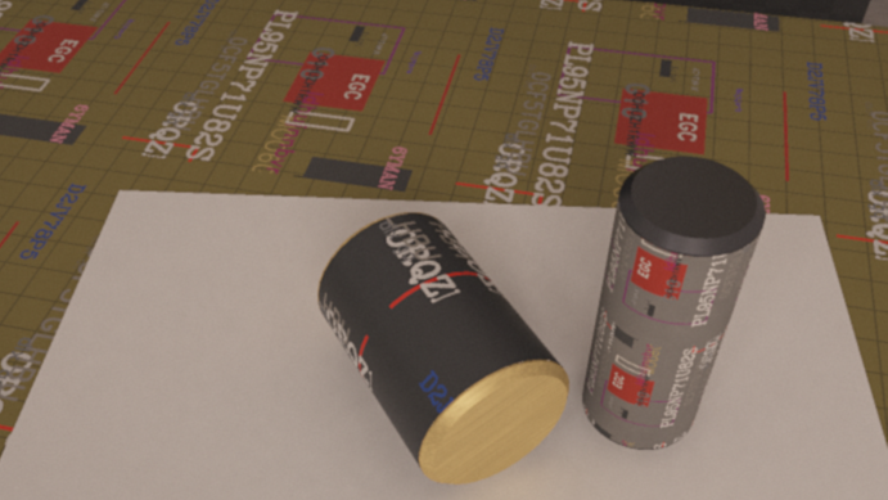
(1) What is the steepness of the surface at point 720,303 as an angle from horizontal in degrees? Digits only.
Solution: 90
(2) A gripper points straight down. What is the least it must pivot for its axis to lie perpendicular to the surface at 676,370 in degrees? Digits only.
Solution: 90
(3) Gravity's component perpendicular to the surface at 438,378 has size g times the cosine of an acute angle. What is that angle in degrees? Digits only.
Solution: 33
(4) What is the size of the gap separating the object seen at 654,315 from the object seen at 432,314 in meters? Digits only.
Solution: 0.014
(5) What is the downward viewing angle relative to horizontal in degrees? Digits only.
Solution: 45
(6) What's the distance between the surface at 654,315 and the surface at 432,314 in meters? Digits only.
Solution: 0.090
